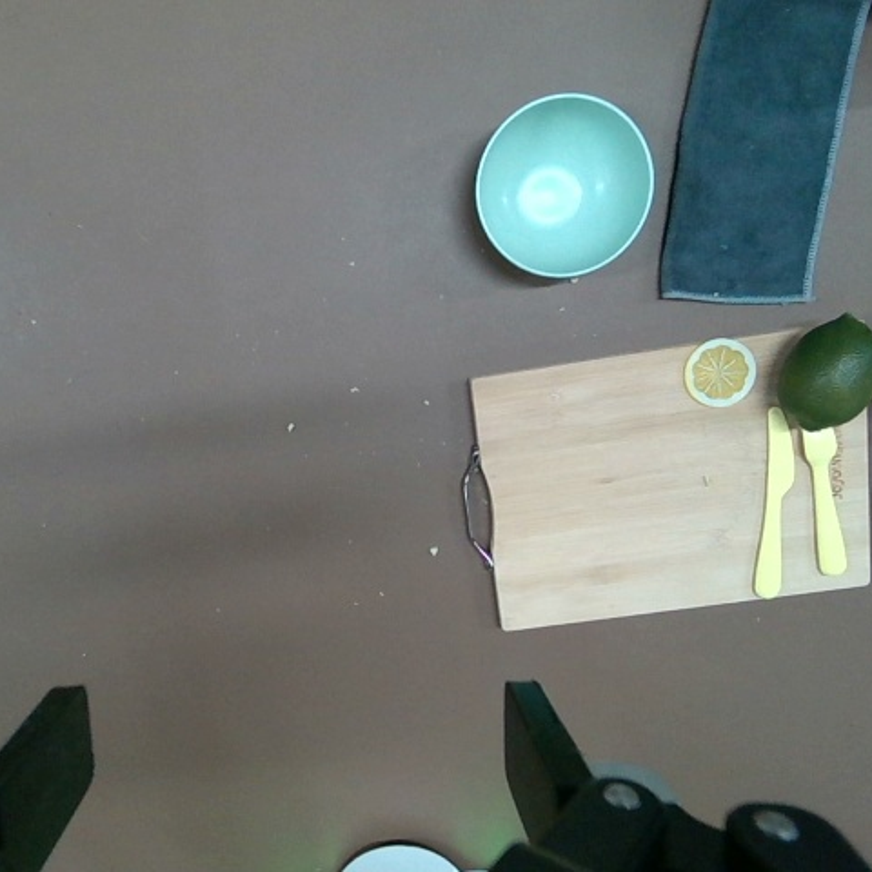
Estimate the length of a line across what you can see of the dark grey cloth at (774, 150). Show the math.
True span ≈ 12.6 cm
Edge pixels: (679, 132), (833, 161)
Span in the image = √((833 − 679)² + (161 − 132)²) = 157 px
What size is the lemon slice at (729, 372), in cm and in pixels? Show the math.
True span ≈ 5.9 cm
Edge pixels: (685, 372), (756, 372)
Span in the image = 756 − 685 = 71 px
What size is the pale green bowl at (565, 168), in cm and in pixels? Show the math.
True span ≈ 13.5 cm
Edge pixels: (499, 250), (629, 120)
Span in the image = √((629 − 499)² + (250 − 120)²) = 184 px
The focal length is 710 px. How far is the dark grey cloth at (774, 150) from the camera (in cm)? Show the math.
Distance = focal length × true span ÷ span in the image = 710 × 12.6 ÷ 157 = 57.0 cm
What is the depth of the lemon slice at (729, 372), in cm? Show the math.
Distance = focal length × true span ÷ span in the image = 710 × 5.9 ÷ 71 = 59.0 cm
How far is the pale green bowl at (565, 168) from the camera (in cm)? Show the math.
Distance = focal length × true span ÷ span in the image = 710 × 13.5 ÷ 184 = 52.1 cm
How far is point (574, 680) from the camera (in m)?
0.664
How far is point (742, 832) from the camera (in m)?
0.095
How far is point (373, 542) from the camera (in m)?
0.649
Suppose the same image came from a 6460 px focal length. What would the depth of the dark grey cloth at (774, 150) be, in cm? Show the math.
Distance = focal length × true span ÷ span in the image = 6460 × 12.6 ÷ 157 = 518.4 cm
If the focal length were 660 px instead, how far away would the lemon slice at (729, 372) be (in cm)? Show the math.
Distance = focal length × true span ÷ span in the image = 660 × 5.9 ÷ 71 = 54.8 cm
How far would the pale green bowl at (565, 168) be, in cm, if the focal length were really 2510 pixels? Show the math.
Distance = focal length × true span ÷ span in the image = 2510 × 13.5 ÷ 184 = 184.2 cm
